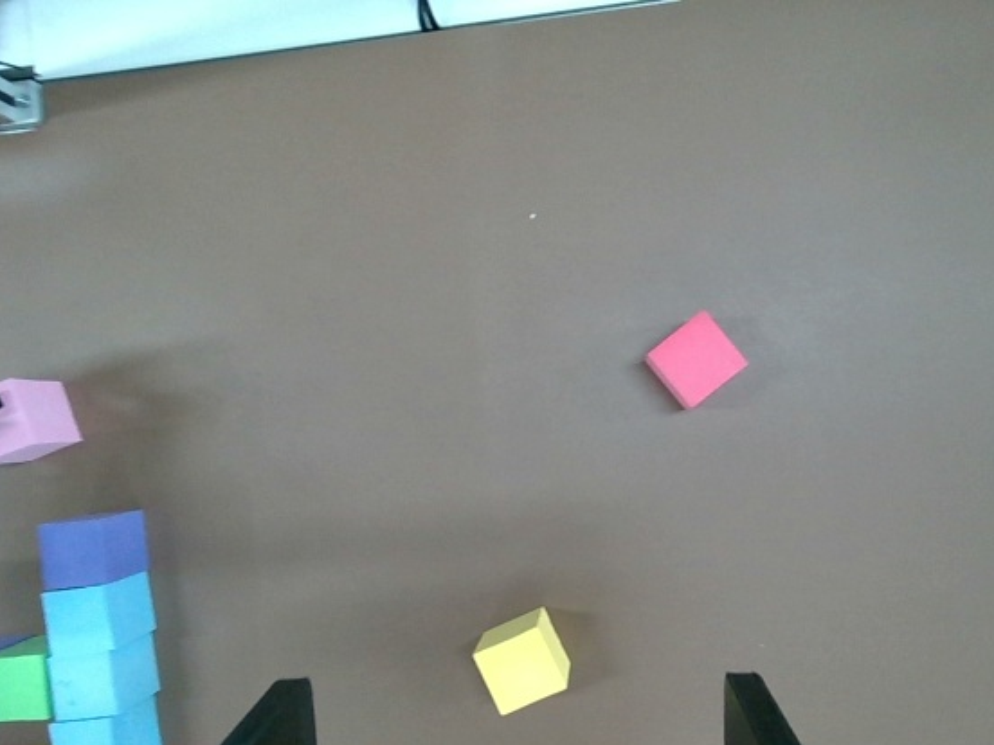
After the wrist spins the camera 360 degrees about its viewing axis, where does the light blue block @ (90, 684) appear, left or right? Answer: Left.
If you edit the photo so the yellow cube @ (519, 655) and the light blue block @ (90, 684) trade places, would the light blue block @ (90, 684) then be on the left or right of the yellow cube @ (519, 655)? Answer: Right.
